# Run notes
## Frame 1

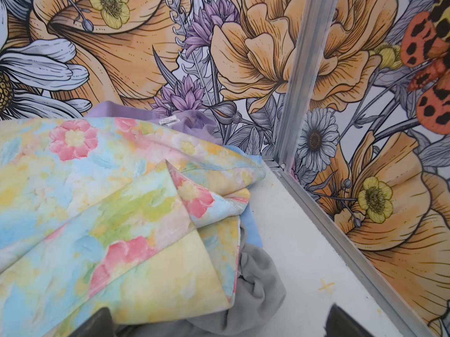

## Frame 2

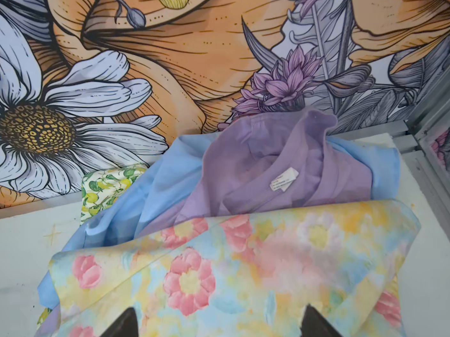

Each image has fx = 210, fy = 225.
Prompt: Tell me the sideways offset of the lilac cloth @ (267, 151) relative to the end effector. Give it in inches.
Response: 2.7 inches right

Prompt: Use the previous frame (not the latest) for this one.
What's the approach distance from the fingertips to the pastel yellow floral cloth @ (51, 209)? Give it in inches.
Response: ~4.2 inches

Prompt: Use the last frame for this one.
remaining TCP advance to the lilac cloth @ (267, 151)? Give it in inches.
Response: ~9.0 inches

